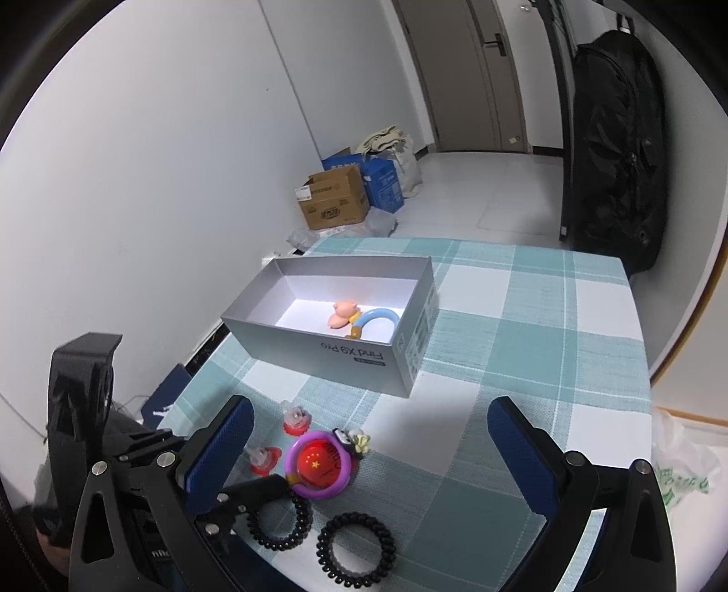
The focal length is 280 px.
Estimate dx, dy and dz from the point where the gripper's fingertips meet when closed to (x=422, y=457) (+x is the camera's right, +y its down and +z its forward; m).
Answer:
(0.033, 0.057, 0.039)

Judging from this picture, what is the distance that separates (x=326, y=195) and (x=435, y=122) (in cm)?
171.6

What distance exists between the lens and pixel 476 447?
0.530ft

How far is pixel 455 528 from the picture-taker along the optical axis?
126 millimetres

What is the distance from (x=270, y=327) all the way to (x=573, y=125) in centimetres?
62.5

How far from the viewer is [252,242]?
1072 millimetres

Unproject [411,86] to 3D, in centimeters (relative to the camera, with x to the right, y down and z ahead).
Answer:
(33.7, -198.3, 181.0)

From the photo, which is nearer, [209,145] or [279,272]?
[279,272]

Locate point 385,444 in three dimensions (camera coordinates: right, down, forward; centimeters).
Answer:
(0.9, 9.0, 18.3)

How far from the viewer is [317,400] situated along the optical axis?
0.226 meters

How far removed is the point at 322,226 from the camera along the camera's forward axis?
3.933 ft

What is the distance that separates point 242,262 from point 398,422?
1062 millimetres

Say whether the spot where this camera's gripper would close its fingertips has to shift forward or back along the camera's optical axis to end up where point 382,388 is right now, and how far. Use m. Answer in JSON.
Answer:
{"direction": "forward", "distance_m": 0.078}

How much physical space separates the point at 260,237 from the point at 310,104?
749 mm

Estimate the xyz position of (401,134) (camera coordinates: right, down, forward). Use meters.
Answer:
(0.156, -0.978, 1.280)

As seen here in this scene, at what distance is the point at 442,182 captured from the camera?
1.617 metres

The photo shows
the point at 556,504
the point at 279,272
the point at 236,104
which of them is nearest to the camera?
the point at 556,504

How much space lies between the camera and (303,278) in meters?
0.306

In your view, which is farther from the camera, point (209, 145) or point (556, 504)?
point (209, 145)

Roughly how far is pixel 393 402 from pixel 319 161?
1.387 metres

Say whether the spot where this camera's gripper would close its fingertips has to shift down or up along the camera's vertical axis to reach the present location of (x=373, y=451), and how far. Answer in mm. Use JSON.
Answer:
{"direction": "down", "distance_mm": 58}

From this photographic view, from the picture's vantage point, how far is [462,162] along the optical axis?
188.2 centimetres

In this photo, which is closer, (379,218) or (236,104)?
(236,104)

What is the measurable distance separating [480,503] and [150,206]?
107.9 cm

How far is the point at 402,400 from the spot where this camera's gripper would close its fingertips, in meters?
0.084

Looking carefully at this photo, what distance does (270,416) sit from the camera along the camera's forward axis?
22.4 centimetres

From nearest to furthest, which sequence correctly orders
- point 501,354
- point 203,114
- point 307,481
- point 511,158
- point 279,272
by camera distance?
point 307,481 < point 501,354 < point 279,272 < point 203,114 < point 511,158
